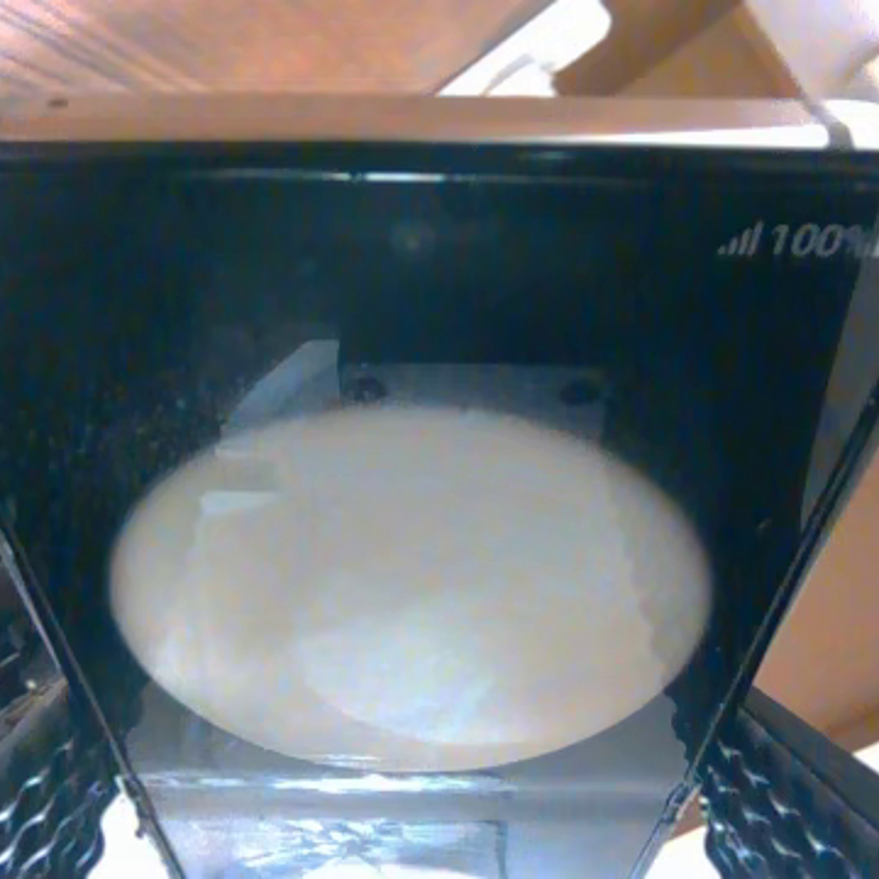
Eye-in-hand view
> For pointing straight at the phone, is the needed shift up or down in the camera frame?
Up.
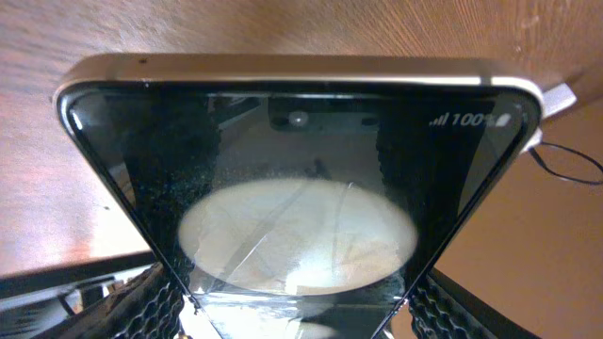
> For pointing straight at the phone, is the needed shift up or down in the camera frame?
Up.
